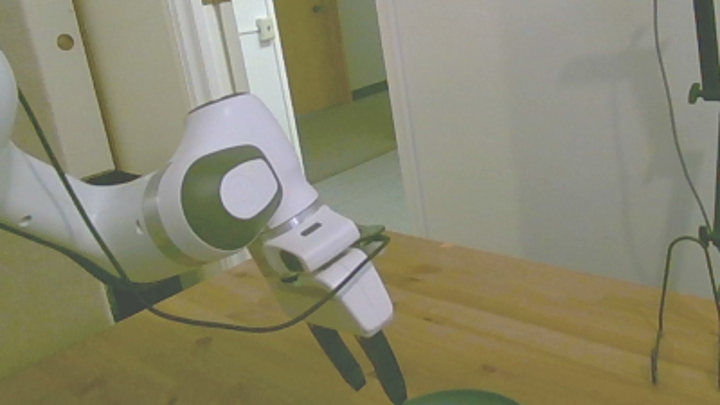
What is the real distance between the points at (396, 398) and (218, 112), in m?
0.34
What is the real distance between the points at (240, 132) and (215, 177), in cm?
7.5
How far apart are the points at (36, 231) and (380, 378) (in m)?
0.34
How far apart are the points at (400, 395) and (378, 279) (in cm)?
14.2
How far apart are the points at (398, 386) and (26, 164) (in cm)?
40.1
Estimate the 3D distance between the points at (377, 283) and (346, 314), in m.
0.04
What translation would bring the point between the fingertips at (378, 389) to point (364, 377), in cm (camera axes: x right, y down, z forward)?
-1.9, -0.1, 3.6
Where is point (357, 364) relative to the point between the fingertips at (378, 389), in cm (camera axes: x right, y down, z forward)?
-2.7, -1.7, 3.2
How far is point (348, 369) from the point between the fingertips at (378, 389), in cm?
4.6
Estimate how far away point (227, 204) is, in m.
0.59
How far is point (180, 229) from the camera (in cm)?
57.7
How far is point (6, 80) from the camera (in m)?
0.46
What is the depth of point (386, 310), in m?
0.66
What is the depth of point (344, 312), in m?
0.66
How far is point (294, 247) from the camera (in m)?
0.65
